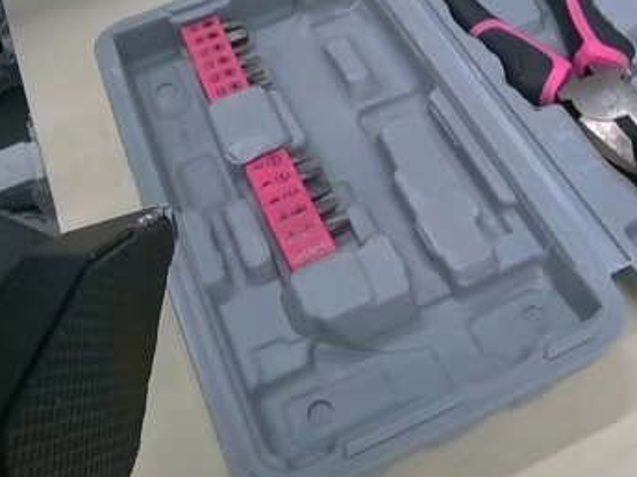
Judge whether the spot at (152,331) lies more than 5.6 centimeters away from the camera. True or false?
true
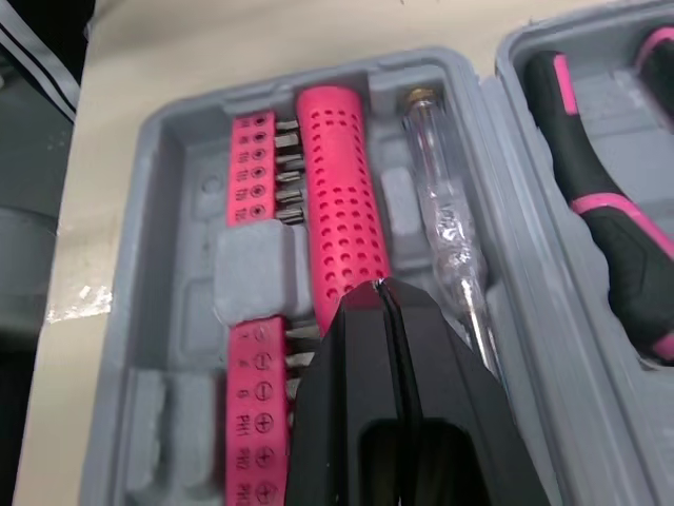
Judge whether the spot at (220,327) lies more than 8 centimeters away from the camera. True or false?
true
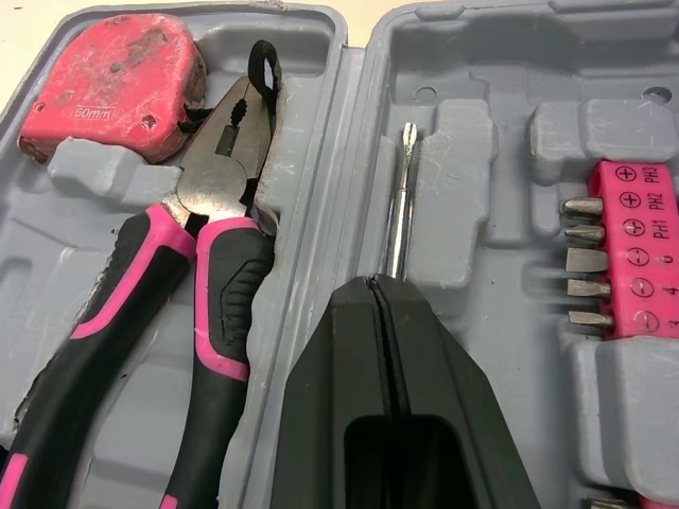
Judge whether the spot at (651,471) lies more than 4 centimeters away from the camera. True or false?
true
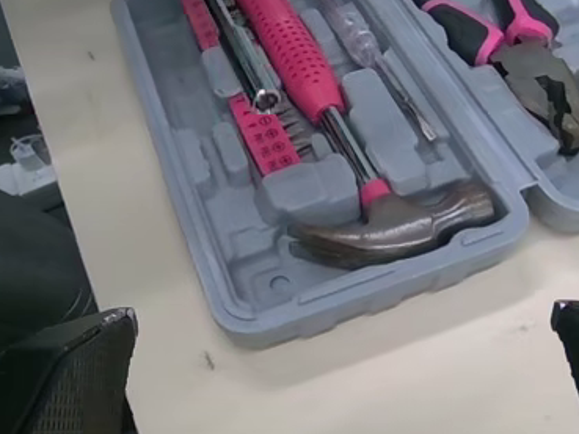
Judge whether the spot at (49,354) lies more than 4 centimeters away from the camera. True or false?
true
